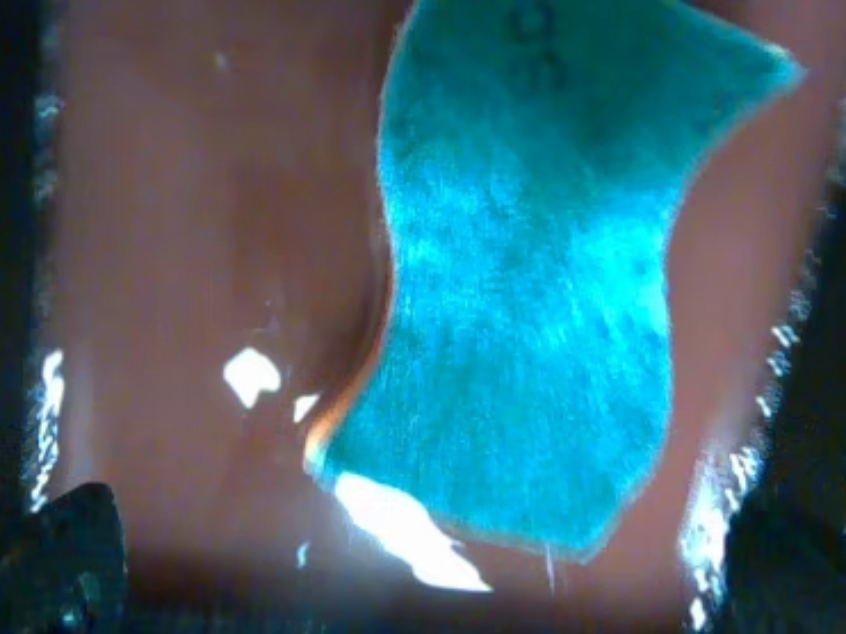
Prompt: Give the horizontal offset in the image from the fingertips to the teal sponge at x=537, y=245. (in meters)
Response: 0.023m to the right

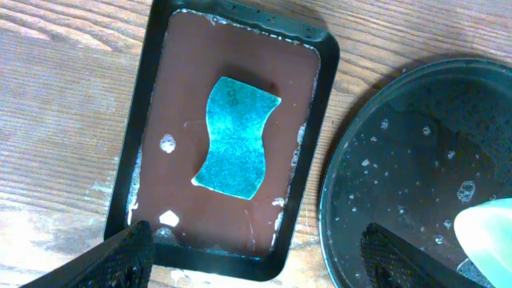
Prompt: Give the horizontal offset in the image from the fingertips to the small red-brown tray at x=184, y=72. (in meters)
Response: 0.079m to the left

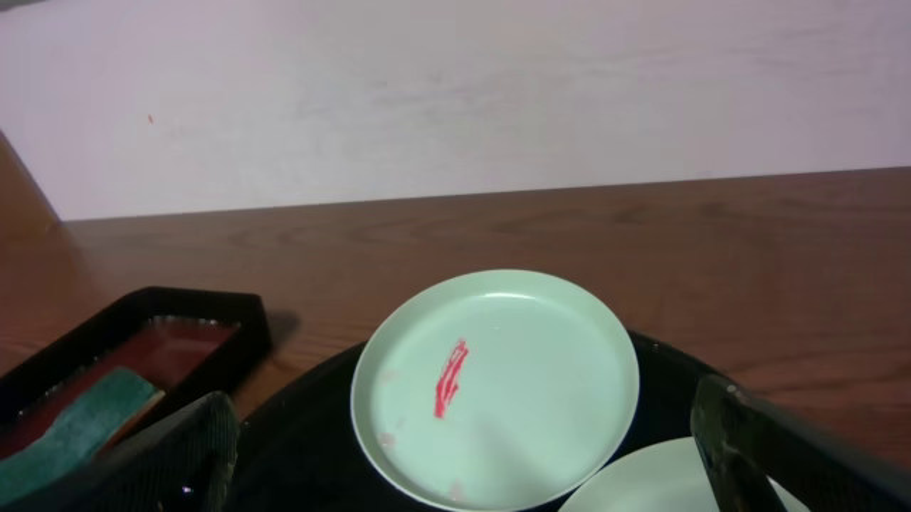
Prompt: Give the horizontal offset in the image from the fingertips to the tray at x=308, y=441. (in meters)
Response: 0.096m to the left

